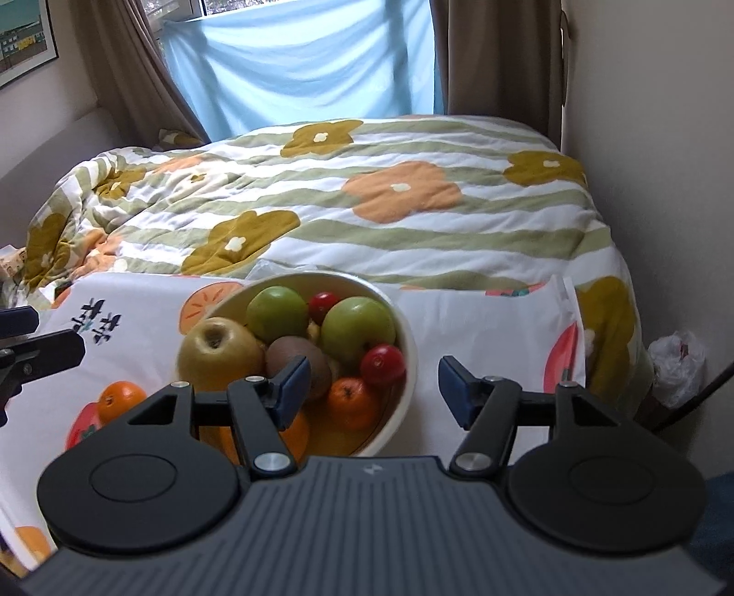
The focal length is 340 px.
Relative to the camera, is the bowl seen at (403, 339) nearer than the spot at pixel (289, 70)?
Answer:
Yes
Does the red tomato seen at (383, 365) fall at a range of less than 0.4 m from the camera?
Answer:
Yes
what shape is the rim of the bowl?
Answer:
The rim is round.
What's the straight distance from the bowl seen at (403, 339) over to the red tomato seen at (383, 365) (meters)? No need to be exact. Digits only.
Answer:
0.03
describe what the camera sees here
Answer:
A gripper is over a white printed cloth with a bowl of mixed fruit-like items on it, with a bed and a curtained window behind.
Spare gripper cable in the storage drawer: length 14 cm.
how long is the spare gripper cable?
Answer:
14 cm
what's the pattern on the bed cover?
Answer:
It has wavy green and white stripes with big orange and mustard flowers.
